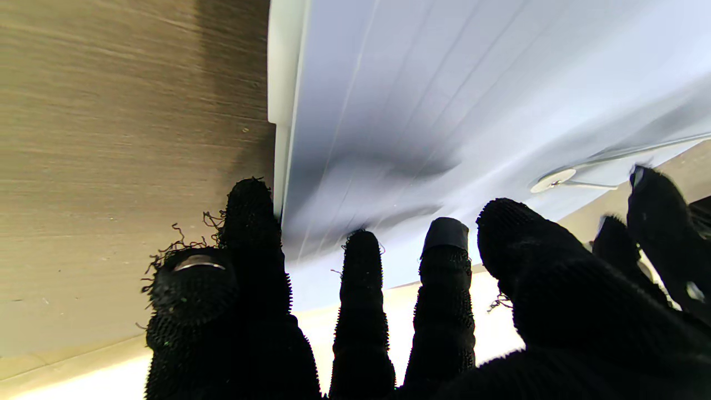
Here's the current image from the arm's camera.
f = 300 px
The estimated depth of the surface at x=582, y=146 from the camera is 13.6 cm.
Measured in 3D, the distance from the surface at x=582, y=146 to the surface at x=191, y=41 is 15.7 cm.
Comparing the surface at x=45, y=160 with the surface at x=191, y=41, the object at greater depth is the surface at x=45, y=160.
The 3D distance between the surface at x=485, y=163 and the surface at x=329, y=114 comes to 7.8 cm.
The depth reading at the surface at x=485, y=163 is 12.2 cm.
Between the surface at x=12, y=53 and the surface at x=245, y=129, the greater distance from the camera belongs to the surface at x=245, y=129.
